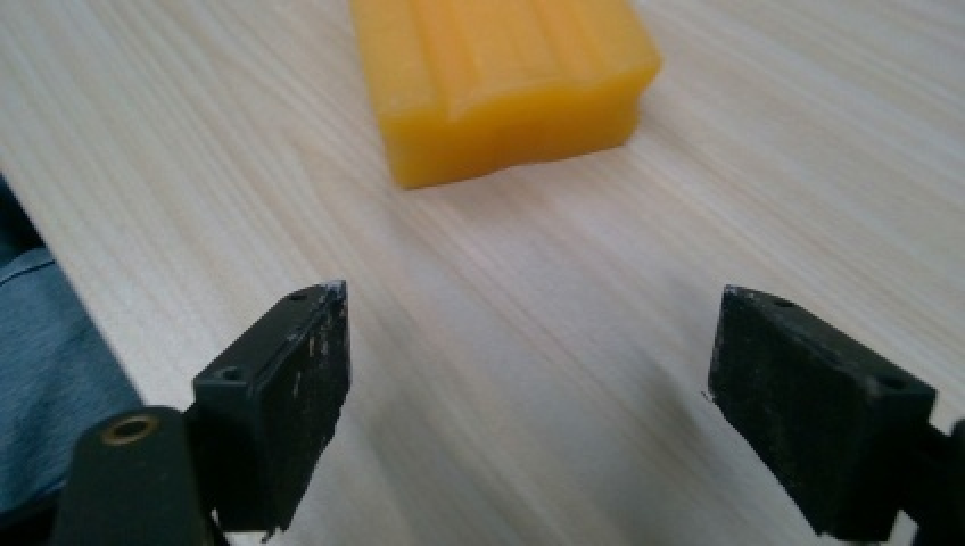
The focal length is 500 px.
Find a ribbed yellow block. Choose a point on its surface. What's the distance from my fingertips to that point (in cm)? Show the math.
Where the fingertips would meet: at (520, 301), depth ~ 11.2 cm
Ribbed yellow block: at (510, 78), depth ~ 11.7 cm
Forward = object depth - fingertip depth = 11.7 - 11.2 = 0.5 cm
Right of the fingertips ~ -0.2 cm
Down from the fingertips ~ -5.2 cm
Straight-line distance = sqrt(forward**2 + right**2 + down**2) = sqrt(0.5**2 + (-0.2)**2 + (-5.2)**2) = 5.2 cm
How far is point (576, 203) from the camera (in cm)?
13.8
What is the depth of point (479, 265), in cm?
13.0
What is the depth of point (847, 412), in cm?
6.3
